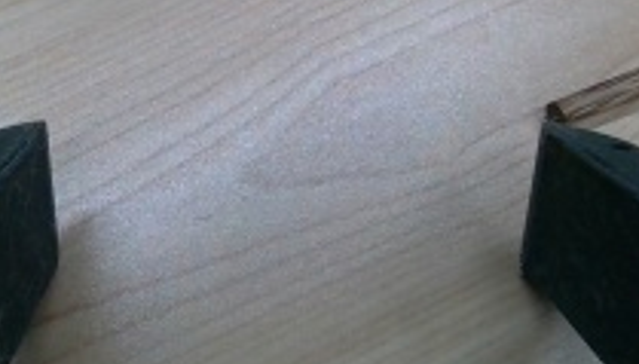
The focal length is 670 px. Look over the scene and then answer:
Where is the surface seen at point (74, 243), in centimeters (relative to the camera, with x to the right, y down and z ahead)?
(-5.0, 1.2, 13.1)

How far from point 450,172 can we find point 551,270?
0.164 ft

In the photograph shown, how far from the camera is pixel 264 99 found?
150 mm

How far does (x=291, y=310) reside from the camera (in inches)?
5.33

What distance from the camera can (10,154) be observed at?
0.08 m

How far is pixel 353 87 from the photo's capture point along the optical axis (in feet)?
0.51

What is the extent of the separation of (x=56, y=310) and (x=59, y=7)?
7.0cm

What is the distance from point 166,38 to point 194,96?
0.02m

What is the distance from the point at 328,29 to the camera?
6.27 inches

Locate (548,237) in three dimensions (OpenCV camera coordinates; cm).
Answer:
(3.4, 0.8, 10.7)

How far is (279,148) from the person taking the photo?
0.15 metres

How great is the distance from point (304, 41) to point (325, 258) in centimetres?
5.2

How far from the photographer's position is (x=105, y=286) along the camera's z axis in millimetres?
129

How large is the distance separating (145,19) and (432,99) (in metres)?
0.07

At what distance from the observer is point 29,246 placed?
0.09 metres

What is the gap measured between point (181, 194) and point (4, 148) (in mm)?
56

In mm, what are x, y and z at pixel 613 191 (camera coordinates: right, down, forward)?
(37, 1, 90)

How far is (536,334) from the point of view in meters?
0.14
